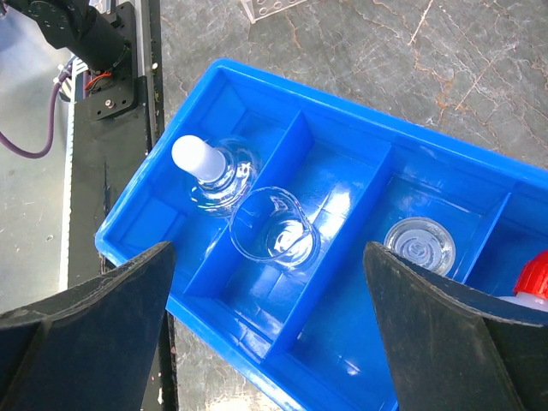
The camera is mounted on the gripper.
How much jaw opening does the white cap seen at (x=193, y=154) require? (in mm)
26 mm
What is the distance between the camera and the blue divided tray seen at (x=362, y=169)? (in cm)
30.8 cm
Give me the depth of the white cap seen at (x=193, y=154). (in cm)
25.1 cm
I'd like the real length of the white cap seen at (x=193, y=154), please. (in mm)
46 mm
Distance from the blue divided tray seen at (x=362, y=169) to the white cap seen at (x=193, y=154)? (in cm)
15.3 cm
